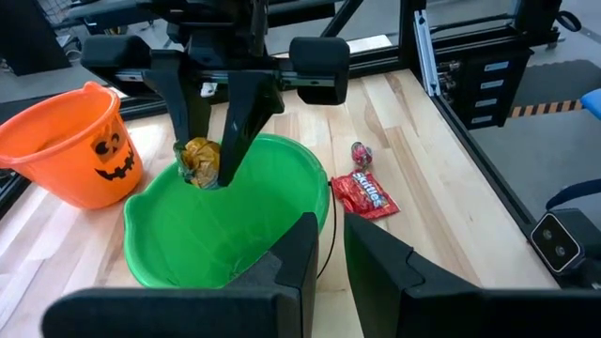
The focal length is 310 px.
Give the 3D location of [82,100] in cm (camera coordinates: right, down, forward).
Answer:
(-33.7, -10.8, 46.0)

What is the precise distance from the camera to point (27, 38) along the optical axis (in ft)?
10.635

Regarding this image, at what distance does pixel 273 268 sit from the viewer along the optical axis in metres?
0.066

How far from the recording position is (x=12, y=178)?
1.729 feet

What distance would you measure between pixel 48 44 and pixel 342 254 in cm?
437.5

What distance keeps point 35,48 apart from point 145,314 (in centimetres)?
460.2

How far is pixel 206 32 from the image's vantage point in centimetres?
20.8

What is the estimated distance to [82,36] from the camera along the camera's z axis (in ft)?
12.126

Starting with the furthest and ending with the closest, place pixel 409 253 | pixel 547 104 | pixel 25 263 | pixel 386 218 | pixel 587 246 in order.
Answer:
pixel 547 104 → pixel 25 263 → pixel 386 218 → pixel 587 246 → pixel 409 253

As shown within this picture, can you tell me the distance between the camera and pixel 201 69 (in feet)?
0.723

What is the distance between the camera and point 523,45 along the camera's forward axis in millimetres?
583

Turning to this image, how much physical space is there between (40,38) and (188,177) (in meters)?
4.379

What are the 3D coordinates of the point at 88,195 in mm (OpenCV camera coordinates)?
(-301, 34, 423)

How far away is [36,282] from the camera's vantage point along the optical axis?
0.383m

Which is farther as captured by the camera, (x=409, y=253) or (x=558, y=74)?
(x=558, y=74)

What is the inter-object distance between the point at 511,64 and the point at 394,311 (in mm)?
696

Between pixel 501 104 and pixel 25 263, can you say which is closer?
pixel 25 263
